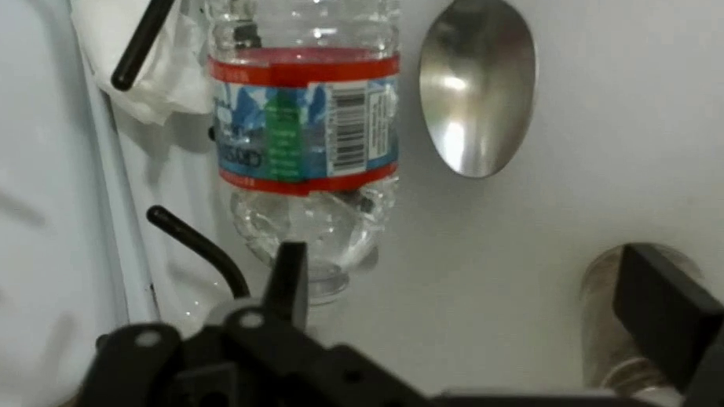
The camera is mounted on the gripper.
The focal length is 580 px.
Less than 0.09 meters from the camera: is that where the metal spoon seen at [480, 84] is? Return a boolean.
false

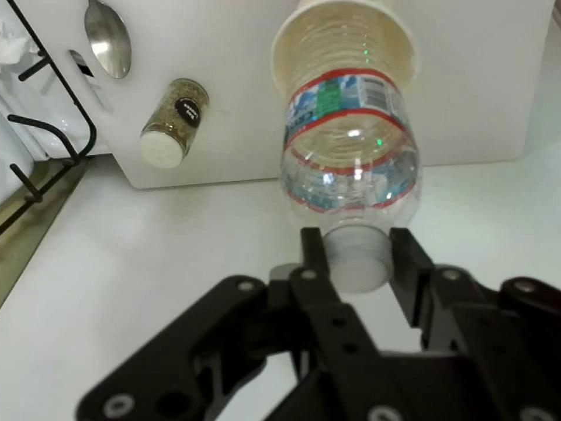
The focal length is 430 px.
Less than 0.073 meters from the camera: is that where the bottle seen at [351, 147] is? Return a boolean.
false

